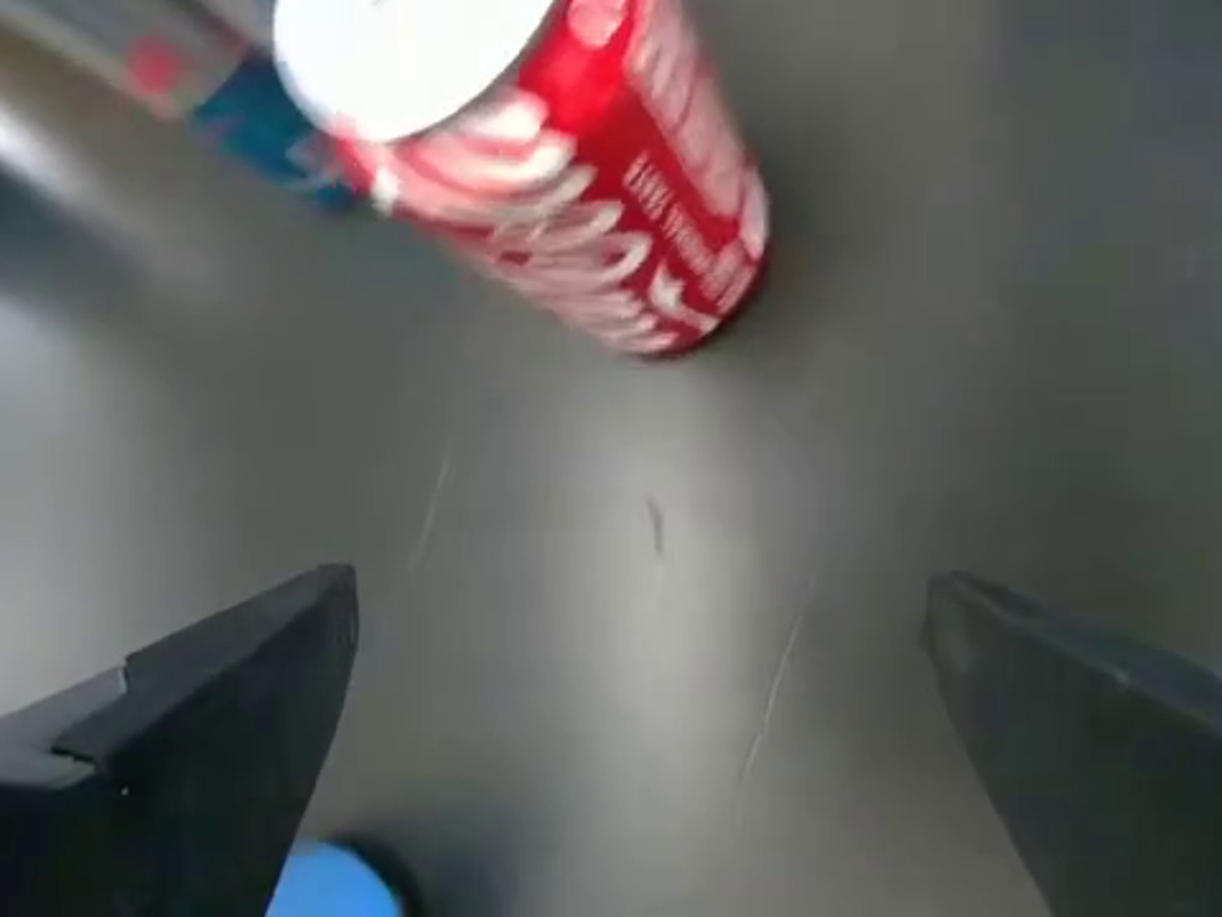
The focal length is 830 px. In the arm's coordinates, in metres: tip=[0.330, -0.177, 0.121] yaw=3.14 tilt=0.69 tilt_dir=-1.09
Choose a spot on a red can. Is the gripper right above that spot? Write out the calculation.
Red can: at (523, 115)
Where the gripper would land: (769, 640)
Error right in the picture ≈ -0.014 m
Error up in the picture ≈ 0.073 m
Picture right, in the arm's axes = (cos(yaw), sin(yaw)) = (cos(3.14), sin(3.14)) = (-1.000, 0.002)
Picture up, in the arm's axes = (-sin(yaw), cos(yaw)) = (-0.002, -1.000)
Move = error right * picture right + error up * picture up = -0.014 * (-1.000, 0.002) + 0.073 * (-0.002, -1.000) = (0.014, -0.073) m
New position = tip + move = (0.330, -0.177) + (0.014, -0.073) = (0.344, -0.250) m
Distance to move = sqrt(0.014^2 + (-0.073)^2) = 0.074 m
Lined up (within 0.02 m)? 0.074 >= 0.02, so no
